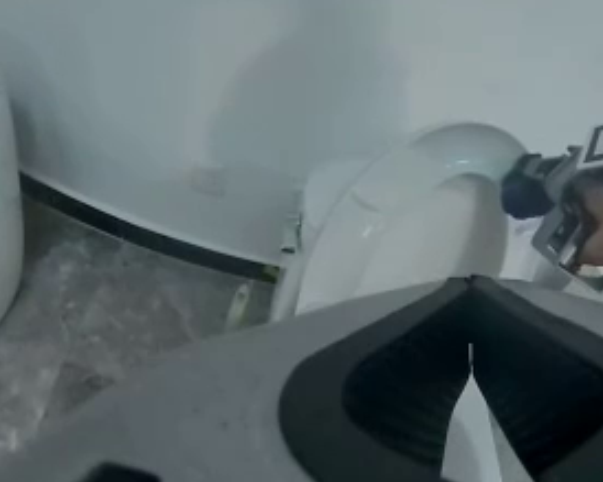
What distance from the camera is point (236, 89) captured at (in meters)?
0.687

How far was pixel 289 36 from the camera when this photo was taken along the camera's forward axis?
582 mm

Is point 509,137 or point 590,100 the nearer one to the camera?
point 509,137

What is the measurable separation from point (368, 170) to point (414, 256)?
0.176m

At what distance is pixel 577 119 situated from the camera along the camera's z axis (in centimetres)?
57.2

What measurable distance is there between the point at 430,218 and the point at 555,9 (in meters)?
0.509

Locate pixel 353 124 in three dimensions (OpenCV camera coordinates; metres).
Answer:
(0.100, -0.244, 0.694)

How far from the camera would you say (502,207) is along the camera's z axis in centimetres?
40.8

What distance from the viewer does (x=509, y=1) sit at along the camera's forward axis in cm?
42.5

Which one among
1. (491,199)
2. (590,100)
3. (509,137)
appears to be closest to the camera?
(509,137)

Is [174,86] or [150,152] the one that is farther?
[150,152]

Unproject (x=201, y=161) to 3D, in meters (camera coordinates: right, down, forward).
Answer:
(-0.244, -0.175, 0.842)

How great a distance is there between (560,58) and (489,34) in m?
0.185

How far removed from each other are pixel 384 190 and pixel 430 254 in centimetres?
16.3

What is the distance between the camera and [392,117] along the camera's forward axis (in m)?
0.664

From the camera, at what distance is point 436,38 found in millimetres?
519

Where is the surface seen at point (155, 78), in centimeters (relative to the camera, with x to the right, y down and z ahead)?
(-33.8, -31.6, 70.6)

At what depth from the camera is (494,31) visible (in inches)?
18.83

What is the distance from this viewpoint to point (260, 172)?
83.3 centimetres

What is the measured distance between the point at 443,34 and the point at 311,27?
0.853 feet

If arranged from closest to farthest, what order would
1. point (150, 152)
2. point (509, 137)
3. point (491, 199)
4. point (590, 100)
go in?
point (509, 137) → point (491, 199) → point (590, 100) → point (150, 152)

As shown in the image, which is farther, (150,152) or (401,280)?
(150,152)

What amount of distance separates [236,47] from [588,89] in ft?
2.623
